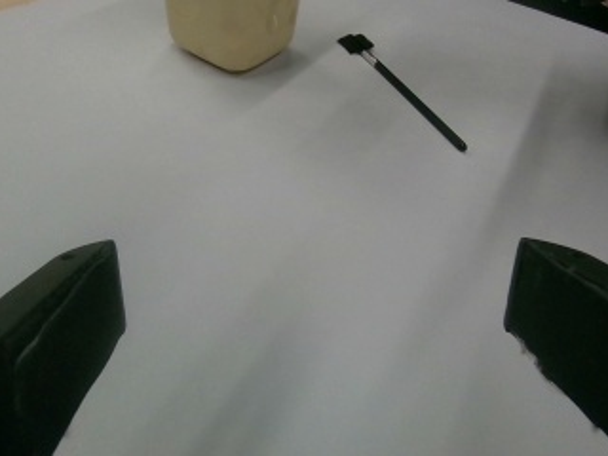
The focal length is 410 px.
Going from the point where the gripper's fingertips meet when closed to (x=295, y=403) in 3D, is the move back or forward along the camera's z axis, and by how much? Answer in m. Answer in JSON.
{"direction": "forward", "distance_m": 0.055}

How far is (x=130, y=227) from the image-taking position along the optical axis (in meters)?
0.211

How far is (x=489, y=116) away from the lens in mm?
331

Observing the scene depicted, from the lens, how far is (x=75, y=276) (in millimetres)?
71

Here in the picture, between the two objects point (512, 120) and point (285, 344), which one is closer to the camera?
point (285, 344)

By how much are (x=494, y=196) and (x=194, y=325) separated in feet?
0.664

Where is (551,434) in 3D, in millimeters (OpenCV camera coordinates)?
(103, 87, 179)

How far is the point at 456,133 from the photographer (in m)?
0.310

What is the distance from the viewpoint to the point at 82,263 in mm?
75

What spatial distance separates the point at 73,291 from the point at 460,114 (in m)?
0.319

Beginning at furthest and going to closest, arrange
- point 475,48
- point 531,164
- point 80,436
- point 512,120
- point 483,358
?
1. point 475,48
2. point 512,120
3. point 531,164
4. point 483,358
5. point 80,436

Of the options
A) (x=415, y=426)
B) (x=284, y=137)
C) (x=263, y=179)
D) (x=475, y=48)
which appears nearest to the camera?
(x=415, y=426)

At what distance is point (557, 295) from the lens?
0.080 meters

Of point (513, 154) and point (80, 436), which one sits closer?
point (80, 436)

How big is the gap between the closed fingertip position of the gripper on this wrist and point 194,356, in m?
0.091

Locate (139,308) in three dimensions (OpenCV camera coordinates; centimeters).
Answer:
(-7.5, 3.7, 18.3)

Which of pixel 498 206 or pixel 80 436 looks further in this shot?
pixel 498 206

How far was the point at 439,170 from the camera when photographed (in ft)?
0.920

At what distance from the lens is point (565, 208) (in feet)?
0.904

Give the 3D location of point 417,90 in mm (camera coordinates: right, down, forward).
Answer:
(91, -112, 340)

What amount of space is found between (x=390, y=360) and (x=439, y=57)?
0.300 meters

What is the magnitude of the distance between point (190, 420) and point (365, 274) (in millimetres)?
109

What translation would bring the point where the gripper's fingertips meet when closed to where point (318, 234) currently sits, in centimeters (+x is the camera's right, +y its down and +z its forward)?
(0.6, -0.4, 11.4)

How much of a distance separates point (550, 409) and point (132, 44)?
1.186 feet

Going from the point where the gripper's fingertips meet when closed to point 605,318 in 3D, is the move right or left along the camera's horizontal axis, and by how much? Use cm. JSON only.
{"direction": "right", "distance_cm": 4.8}

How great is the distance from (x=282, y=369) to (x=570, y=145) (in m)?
0.282

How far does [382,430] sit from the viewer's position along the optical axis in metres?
0.168
